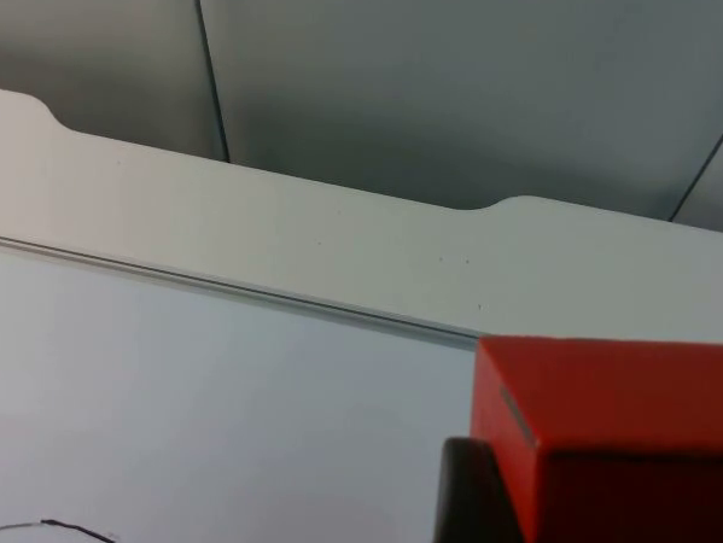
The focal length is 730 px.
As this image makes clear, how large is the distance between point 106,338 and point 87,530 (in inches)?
5.11

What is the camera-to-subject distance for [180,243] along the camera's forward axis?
0.56 meters

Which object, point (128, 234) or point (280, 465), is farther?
point (128, 234)

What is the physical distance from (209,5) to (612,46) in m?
0.29

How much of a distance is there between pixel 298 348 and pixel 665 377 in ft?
1.37

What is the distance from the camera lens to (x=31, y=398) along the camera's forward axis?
1.561 feet

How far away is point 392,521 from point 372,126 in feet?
1.07

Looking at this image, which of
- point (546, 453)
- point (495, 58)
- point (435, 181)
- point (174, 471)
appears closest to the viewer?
point (546, 453)

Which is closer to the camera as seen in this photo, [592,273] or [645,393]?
[645,393]

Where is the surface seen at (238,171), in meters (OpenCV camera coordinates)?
(-0.100, -0.081, 0.604)

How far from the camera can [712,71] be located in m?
0.50

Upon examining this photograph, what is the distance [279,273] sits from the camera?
1.788 ft

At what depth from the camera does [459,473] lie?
10.1 centimetres

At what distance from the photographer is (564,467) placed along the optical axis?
80mm

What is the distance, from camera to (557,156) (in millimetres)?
593

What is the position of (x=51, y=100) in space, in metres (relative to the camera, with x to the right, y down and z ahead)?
(-0.290, -0.160, 0.700)

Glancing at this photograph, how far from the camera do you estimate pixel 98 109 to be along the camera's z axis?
0.69 m
